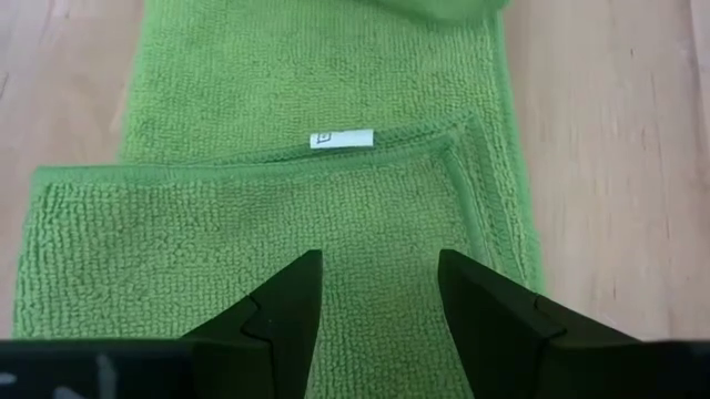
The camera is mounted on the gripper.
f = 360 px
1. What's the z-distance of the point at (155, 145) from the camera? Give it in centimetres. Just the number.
13.3
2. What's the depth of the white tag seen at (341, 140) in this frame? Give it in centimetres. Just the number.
13.0
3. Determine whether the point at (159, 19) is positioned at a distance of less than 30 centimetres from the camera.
yes
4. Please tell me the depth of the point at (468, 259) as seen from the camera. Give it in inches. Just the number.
3.9
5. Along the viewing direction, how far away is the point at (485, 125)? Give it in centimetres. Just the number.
13.1
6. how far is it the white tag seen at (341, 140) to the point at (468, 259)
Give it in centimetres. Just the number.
6.1
